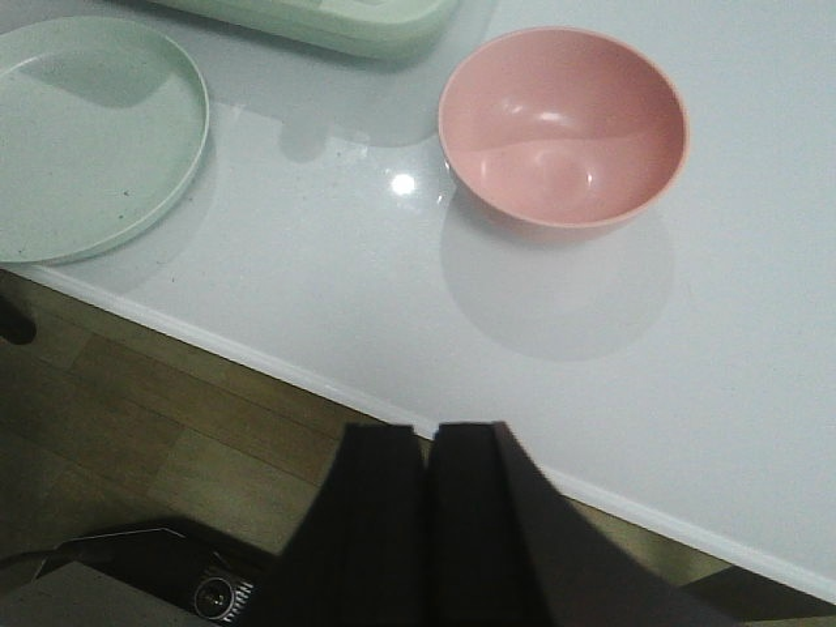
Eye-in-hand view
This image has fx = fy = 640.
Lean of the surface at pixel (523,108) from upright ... 34 degrees
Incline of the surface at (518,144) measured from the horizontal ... 38 degrees
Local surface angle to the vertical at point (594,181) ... 79 degrees
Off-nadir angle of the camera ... 23 degrees
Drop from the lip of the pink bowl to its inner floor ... 50mm
